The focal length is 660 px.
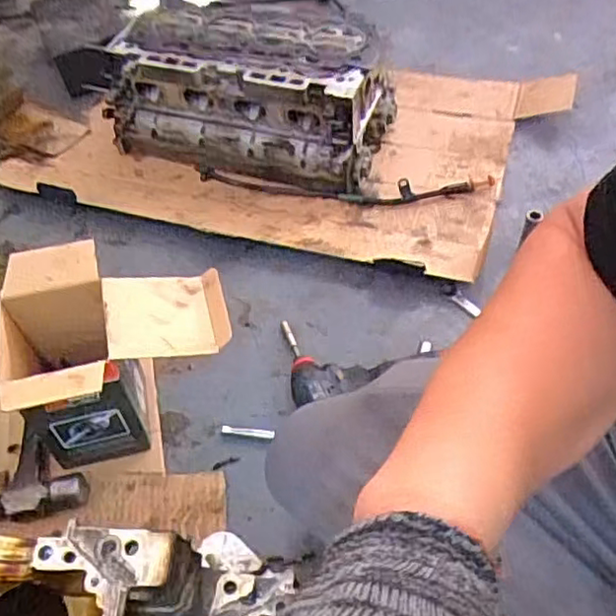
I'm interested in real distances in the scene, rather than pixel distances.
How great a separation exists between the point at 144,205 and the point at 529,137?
2.199 ft

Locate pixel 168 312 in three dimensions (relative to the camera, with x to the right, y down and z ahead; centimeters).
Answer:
(-15.6, 0.6, 72.9)

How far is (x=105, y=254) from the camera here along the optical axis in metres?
1.050

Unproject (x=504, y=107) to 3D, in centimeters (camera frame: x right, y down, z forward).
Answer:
(35.1, -35.9, 119.6)

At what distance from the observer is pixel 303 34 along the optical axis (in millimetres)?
1111

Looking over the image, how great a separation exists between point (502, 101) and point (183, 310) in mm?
773

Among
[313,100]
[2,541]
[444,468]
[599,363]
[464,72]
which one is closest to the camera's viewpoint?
[444,468]

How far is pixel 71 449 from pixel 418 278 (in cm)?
52.4

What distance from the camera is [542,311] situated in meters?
0.349

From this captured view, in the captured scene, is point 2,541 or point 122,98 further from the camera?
point 122,98

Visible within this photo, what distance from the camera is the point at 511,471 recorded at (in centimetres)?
28.1

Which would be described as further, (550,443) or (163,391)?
(163,391)

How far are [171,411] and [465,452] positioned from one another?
2.102ft

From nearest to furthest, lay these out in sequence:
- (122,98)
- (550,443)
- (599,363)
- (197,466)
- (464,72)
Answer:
1. (550,443)
2. (599,363)
3. (197,466)
4. (122,98)
5. (464,72)

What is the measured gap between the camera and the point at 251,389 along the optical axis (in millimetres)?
888

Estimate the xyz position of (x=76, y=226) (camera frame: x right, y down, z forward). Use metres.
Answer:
(-0.383, -0.135, 1.084)

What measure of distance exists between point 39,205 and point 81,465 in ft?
1.658

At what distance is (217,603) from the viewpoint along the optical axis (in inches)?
23.76

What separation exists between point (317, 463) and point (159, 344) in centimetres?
22.0

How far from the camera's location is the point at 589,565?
42.8 centimetres

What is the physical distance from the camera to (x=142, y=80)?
1.112 m

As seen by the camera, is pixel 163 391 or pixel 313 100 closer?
pixel 163 391

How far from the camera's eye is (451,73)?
4.336ft
